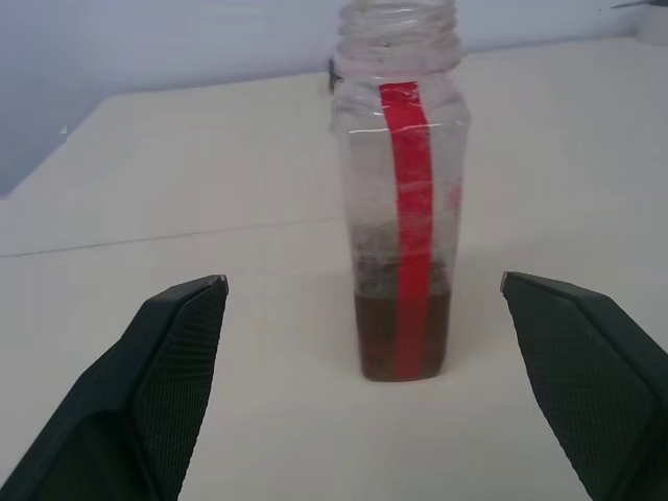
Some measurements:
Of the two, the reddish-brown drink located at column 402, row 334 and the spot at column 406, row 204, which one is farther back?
reddish-brown drink located at column 402, row 334
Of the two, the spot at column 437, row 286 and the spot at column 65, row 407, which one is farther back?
spot at column 437, row 286
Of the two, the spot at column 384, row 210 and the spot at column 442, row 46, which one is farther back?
spot at column 384, row 210
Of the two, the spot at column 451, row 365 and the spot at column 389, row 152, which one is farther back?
spot at column 451, row 365
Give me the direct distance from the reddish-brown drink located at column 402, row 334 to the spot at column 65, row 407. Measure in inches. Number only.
5.9
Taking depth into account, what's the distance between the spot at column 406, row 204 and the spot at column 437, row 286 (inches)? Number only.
1.8
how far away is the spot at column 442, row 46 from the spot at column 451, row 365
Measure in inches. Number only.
5.8
